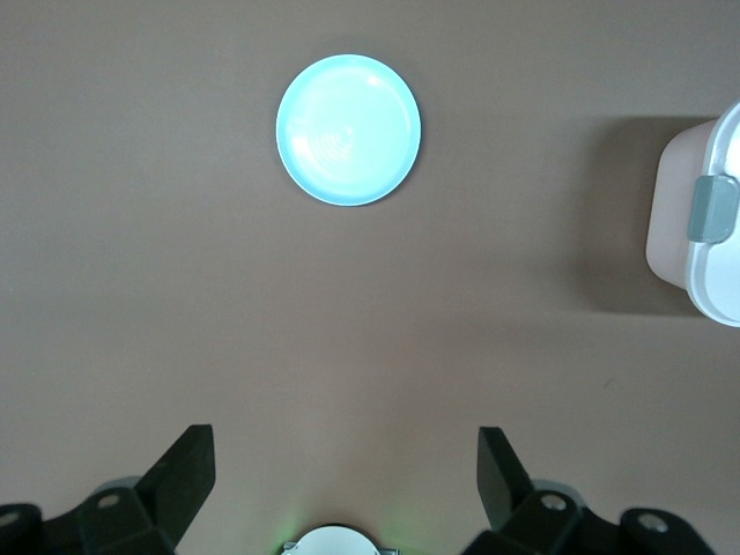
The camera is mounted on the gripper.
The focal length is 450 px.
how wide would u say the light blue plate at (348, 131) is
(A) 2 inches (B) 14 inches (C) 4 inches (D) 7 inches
(D)
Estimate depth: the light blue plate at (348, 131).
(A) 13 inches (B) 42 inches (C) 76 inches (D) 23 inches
(D)
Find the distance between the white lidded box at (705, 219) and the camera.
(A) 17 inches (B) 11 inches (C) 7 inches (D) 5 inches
(A)
